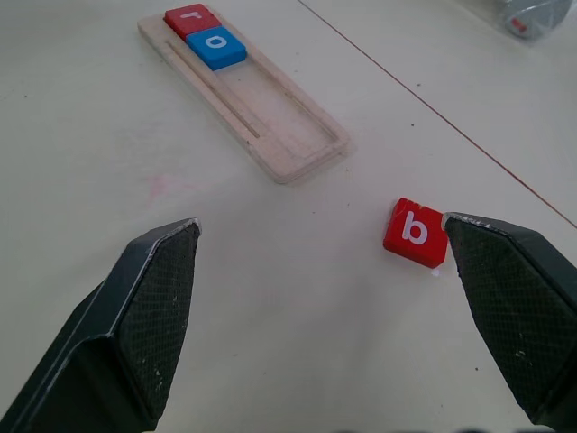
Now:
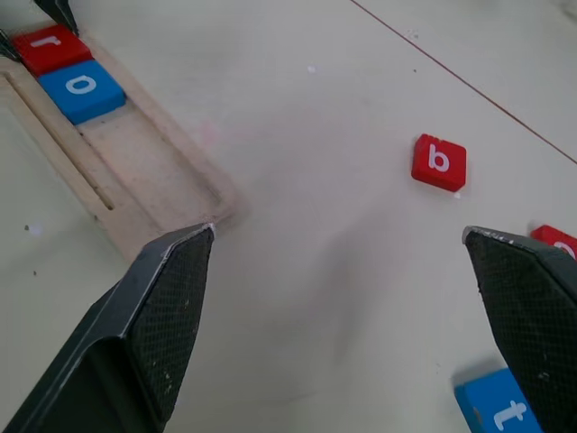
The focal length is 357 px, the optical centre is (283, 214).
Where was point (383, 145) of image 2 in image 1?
[359, 207]
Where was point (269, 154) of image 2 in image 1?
[227, 207]
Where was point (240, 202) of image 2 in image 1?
hidden
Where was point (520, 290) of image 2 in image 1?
on the gripper
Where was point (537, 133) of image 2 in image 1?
[554, 207]
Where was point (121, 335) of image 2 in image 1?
on the gripper
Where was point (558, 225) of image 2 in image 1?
hidden
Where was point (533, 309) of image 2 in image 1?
on the gripper
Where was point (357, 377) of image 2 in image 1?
out of view
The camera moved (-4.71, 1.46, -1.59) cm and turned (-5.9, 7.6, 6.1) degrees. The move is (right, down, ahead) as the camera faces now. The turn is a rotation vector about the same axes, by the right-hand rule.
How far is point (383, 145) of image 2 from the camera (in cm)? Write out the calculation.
Match in image 1: (359, 207)
Lens distortion: small
With the camera's turn undone = (359, 207) rotated by (5.9, -7.6, -6.1) degrees = (308, 165)
Parallax in x = 308 - 383 = -75 px
Pixels from centre = 308 - 283 = 25 px
Depth = (focal length × move right - pixels from centre × move ahead) / parallax = (357 × (-4.71) - 25 × (-1.59)) / (-75) = (-1681.47 - (-39.75)) / (-75) = -1641.72 / (-75) = 21.9 cm
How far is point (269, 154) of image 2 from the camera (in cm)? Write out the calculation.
Match in image 1: (227, 207)
Lens distortion: small
With the camera's turn undone = (227, 207) rotated by (5.9, -7.6, -6.1) degrees = (174, 178)
Parallax in x = 174 - 269 = -95 px
Pixels from centre = 174 - 283 = -109 px
Depth = (focal length × move right - pixels from centre × move ahead) / parallax = (357 × (-4.71) - (-109) × (-1.59)) / (-95) = (-1681.47 - 173.31) / (-95) = -1854.78 / (-95) = 19.5 cm
